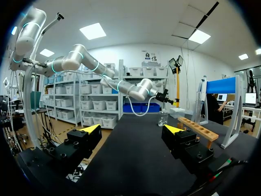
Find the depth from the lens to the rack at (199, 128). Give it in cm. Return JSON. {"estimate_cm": 20.4}
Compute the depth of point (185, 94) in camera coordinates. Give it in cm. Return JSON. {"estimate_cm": 238.5}
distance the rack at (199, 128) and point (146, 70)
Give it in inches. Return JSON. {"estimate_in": 76.4}
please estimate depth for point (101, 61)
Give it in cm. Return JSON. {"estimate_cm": 258.3}
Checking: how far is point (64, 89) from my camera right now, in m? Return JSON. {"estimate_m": 2.353}
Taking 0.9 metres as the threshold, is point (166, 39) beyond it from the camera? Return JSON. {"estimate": true}
